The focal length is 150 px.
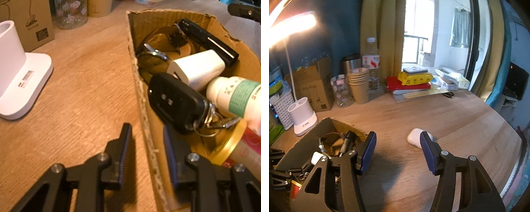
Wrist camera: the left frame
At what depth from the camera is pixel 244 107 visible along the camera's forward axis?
0.09 m

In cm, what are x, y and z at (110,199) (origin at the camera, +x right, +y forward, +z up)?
(-1.8, 10.6, -7.6)

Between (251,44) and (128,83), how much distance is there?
0.35 metres

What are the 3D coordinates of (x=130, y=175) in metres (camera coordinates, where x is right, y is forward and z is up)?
(-0.001, 0.119, -0.058)

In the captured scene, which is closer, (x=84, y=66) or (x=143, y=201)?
(x=143, y=201)

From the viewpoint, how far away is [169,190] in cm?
10.9

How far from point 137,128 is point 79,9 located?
0.23 meters

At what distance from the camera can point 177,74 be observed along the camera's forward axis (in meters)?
0.13

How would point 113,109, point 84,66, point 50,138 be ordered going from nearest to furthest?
point 50,138 → point 113,109 → point 84,66

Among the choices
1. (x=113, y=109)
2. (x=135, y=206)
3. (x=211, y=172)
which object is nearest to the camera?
(x=211, y=172)

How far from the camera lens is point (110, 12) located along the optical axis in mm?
292

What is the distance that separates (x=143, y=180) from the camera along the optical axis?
11.7cm

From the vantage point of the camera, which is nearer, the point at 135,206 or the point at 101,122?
the point at 135,206

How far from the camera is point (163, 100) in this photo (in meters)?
0.12

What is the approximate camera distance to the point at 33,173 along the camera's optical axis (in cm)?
10.8

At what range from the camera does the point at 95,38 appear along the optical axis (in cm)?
23.0

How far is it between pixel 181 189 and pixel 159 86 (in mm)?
85

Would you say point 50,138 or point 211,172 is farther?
point 50,138

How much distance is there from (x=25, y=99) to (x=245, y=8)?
0.908 feet

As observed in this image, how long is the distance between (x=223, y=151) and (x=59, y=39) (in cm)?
27.4

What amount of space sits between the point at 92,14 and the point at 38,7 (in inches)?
5.28

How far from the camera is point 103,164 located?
78 mm

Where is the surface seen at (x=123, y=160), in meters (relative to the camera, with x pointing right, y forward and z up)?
(-0.004, 0.085, -0.032)
